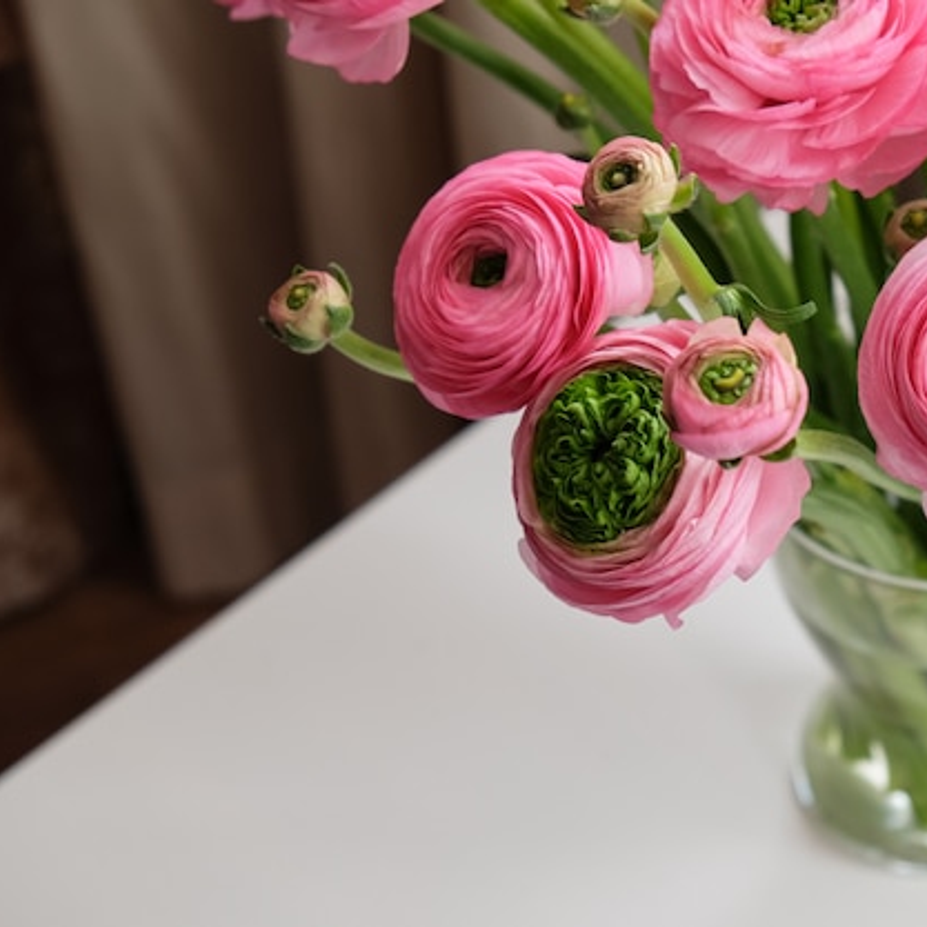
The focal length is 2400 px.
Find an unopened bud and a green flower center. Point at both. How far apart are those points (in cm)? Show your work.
Unopened bud: at (632, 190), depth ~ 63.2 cm
Green flower center: at (603, 456), depth ~ 64.4 cm
Offset in the image plane ~ 7.1 cm
Depth offset = 64.4 - 63.2 = 1.2 cm
Total distance = sqrt(offset in the image plane**2 + depth offset**2) = sqrt(7.1**2 + 1.2**2) = 7.2 cm
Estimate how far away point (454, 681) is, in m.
1.018
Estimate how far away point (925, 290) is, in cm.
63.6
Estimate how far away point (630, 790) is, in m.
0.969
